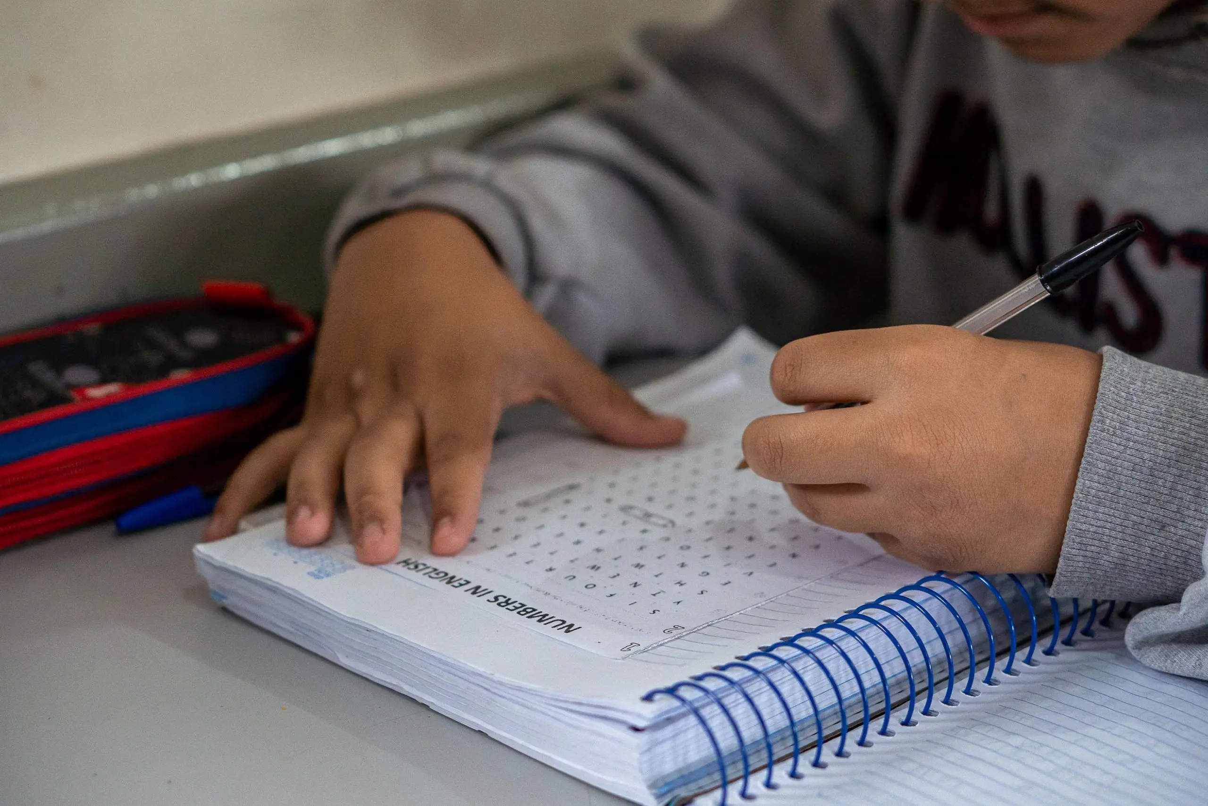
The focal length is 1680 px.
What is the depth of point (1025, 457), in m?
0.46
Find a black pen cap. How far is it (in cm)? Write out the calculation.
Location: (1087, 256)
Edge pixels: (1042, 284), (1142, 224)
Size in the image = √((1142 − 1042)² + (284 − 224)²) = 117 px
Actual size ≈ 3.2 cm
Distance = focal length × actual size ÷ size in the image = 1680 × 3.2 ÷ 117 = 45.9 cm
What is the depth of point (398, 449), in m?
0.53
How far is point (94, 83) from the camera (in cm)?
63.6
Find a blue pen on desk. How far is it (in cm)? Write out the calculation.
Location: (166, 510)
Edge pixels: (115, 524), (216, 498)
Size in the image = √((216 − 115)² + (524 − 498)²) = 104 px
Actual size ≈ 3.4 cm
Distance = focal length × actual size ÷ size in the image = 1680 × 3.4 ÷ 104 = 54.9 cm
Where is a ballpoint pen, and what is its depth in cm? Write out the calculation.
Location: (1039, 284)
Edge pixels: (738, 469), (1140, 223)
Size in the image = √((1140 − 738)² + (469 − 223)²) = 471 px
Actual size ≈ 13.1 cm
Distance = focal length × actual size ÷ size in the image = 1680 × 13.1 ÷ 471 = 46.7 cm
